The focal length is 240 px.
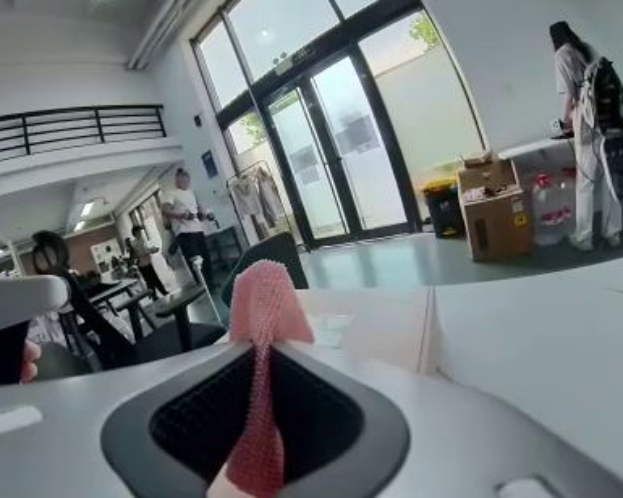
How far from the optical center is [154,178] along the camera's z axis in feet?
15.22

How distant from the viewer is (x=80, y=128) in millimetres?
2574

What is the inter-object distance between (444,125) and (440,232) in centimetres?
111.0

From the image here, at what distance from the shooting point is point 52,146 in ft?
7.41

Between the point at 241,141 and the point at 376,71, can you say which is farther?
the point at 241,141

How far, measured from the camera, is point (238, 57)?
2.97 meters

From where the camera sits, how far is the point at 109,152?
2849 millimetres

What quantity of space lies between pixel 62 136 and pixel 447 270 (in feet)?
17.20

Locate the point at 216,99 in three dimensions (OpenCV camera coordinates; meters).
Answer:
(-1.571, -2.573, 3.527)

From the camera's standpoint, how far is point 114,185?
13.690 ft

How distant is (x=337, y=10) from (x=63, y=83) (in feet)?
14.66

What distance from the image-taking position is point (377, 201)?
2991mm

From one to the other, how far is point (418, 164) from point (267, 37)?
268.5 centimetres

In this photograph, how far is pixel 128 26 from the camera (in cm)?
289.6

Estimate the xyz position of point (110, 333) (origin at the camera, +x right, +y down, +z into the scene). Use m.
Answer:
(-0.722, 0.339, 0.708)

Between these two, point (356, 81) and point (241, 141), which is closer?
point (356, 81)

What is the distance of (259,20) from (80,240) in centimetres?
677.9

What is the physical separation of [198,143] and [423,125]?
3.47 meters

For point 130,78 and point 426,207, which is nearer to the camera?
point 426,207

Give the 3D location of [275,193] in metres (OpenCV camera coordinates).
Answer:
(-0.479, -0.767, 3.283)

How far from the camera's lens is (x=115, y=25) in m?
2.67
